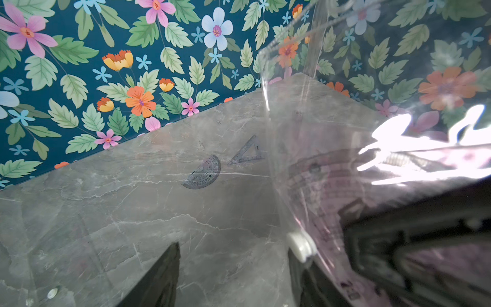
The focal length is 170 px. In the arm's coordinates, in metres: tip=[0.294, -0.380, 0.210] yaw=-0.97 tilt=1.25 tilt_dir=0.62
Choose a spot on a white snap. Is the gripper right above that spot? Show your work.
White snap: at (302, 246)
Where the gripper would land: (249, 302)
Gap right in the picture ≈ 0.030 m
Gap up in the picture ≈ -0.006 m (measured parallel to the ground, though from here the point appears above the landing spot)
Picture right, in the arm's axes = (cos(yaw), sin(yaw)) = (cos(-0.97), sin(-0.97)) = (0.565, -0.825)
Picture up, in the arm's axes = (-sin(yaw), cos(yaw)) = (0.825, 0.565)
Move = gap right × picture right + gap up × picture up = 0.030 × (0.565, -0.825) + (-0.006) × (0.825, 0.565) = (0.012, -0.028) m
Goal = tip + move = (0.294, -0.380) + (0.012, -0.028) = (0.306, -0.408) m
Length of the move = √(0.012² + (-0.028)²) = 0.030 m
Lined up (within 0.02 m)? 0.030 ≥ 0.02, so no
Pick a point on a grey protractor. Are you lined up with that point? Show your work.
Grey protractor: at (203, 173)
Where the gripper would land: (249, 302)
Gap right in the picture ≈ -0.091 m
Gap up in the picture ≈ 0.212 m
Picture right, in the arm's axes = (cos(yaw), sin(yaw)) = (cos(-0.97), sin(-0.97)) = (0.565, -0.825)
Picture up, in the arm's axes = (-sin(yaw), cos(yaw)) = (0.825, 0.565)
Move = gap right × picture right + gap up × picture up = -0.091 × (0.565, -0.825) + 0.212 × (0.825, 0.565) = (0.123, 0.195) m
Goal = tip + move = (0.294, -0.380) + (0.123, 0.195) = (0.417, -0.185) m
Length of the move = √(0.123² + 0.195²) = 0.231 m
Lined up (within 0.02 m)? 0.231 ≥ 0.02, so no
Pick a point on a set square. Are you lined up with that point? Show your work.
Set square: at (248, 151)
Where the gripper would land: (249, 302)
Gap right in the picture ≈ 0.012 m
Gap up in the picture ≈ 0.266 m
Picture right, in the arm's axes = (cos(yaw), sin(yaw)) = (cos(-0.97), sin(-0.97)) = (0.565, -0.825)
Picture up, in the arm's axes = (-sin(yaw), cos(yaw)) = (0.825, 0.565)
Move = gap right × picture right + gap up × picture up = 0.012 × (0.565, -0.825) + 0.266 × (0.825, 0.565) = (0.226, 0.140) m
Goal = tip + move = (0.294, -0.380) + (0.226, 0.140) = (0.520, -0.240) m
Length of the move = √(0.226² + 0.140²) = 0.266 m
Lined up (within 0.02 m)? 0.266 ≥ 0.02, so no
